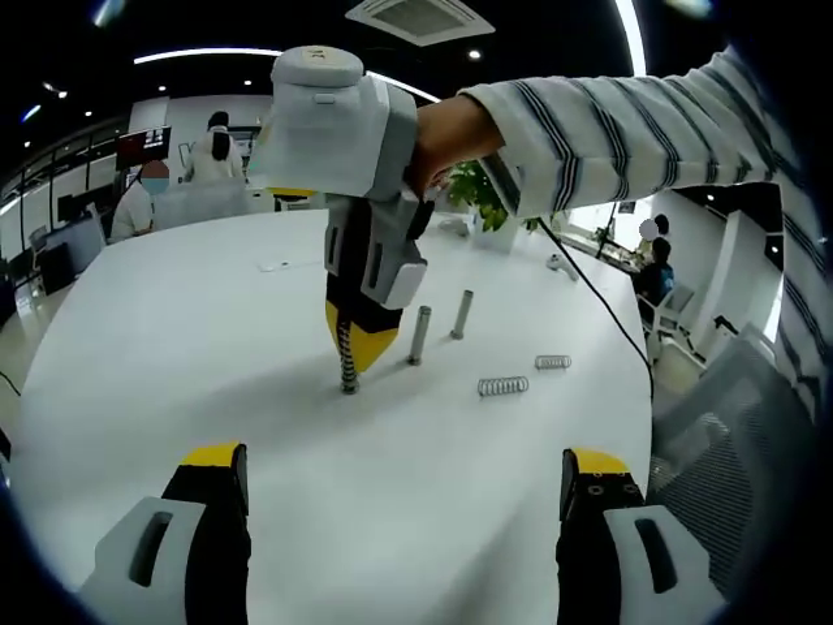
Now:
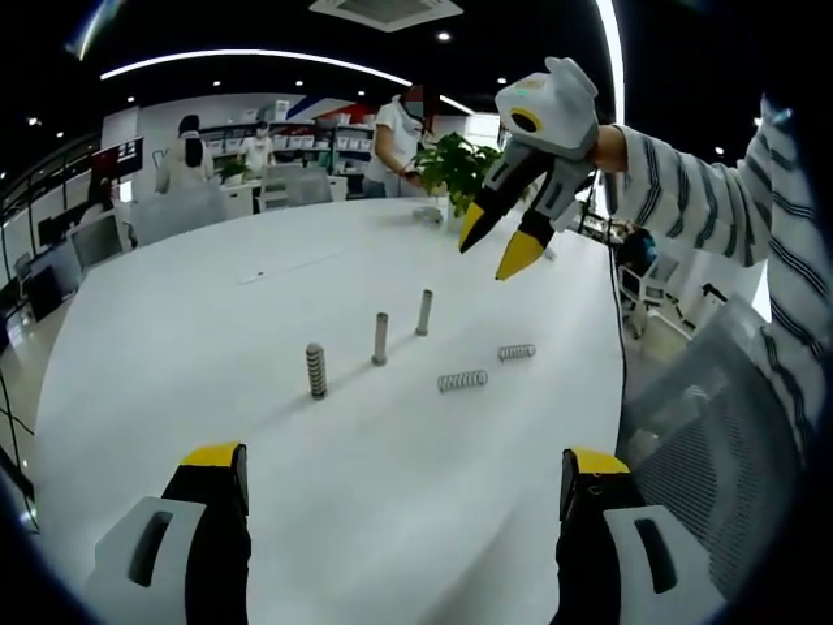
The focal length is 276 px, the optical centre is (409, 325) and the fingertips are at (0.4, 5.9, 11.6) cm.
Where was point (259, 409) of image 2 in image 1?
[277, 401]
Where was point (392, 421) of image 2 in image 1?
[429, 423]
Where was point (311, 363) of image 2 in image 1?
[346, 355]
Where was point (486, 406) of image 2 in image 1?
[523, 414]
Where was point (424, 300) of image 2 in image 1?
[464, 300]
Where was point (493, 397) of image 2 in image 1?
[531, 405]
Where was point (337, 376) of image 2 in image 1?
[369, 373]
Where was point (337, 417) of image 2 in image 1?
[368, 415]
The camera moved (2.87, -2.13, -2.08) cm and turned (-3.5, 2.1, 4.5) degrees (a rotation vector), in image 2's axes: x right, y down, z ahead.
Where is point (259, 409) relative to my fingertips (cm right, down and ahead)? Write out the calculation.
Same point in image 1: (277, 401)
Lens distortion: too large to triangulate
Depth by eye: about 21.8 cm
Right of the camera: about -13.7 cm
Down from the camera: about 7.7 cm
Offset = (right, down, depth) - fingertips = (-13.7, 7.7, 21.8) - (0.4, 5.9, 11.6) = (-14.1, 1.8, 10.2) cm
Would the fingertips close on that exact spot? no
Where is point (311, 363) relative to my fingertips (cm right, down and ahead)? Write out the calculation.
Same point in image 1: (346, 355)
Lens distortion: too large to triangulate
Depth by eye: about 21.8 cm
Right of the camera: about -8.1 cm
Down from the camera: about 3.2 cm
Offset = (right, down, depth) - fingertips = (-8.1, 3.2, 21.8) - (0.4, 5.9, 11.6) = (-8.5, -2.7, 10.2) cm
Would the fingertips close on that exact spot? no
